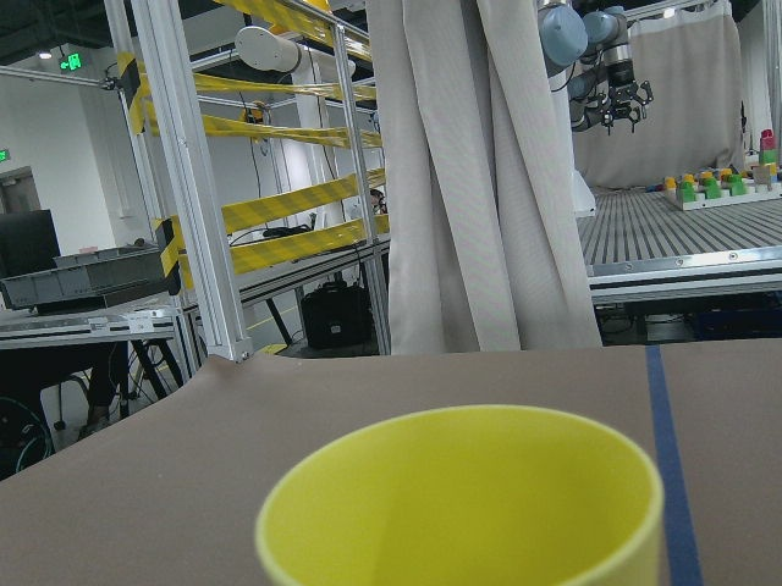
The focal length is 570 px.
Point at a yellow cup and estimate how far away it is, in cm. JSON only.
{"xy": [493, 495], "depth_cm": 15.4}
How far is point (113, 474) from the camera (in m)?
0.370
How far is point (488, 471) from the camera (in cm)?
15.4
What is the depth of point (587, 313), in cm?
96.2
